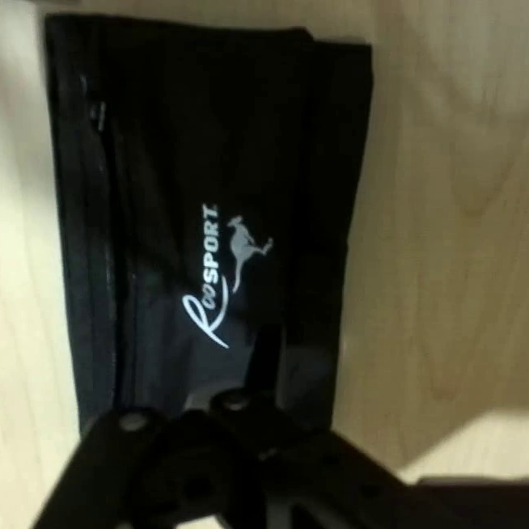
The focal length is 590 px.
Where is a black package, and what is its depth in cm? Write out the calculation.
Position in the image: (209, 116)
Edges: (60, 220), (350, 222)
Span in the image = sqrt((350 - 60)^2 + (222 - 220)^2) = 290 px
Real span: about 10.1 cm
Distance = focal length * real span / span in the image = 590 * 10.1 / 290 = 20.5 cm
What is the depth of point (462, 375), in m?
0.285
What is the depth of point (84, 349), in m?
0.221
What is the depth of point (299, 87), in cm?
19.3
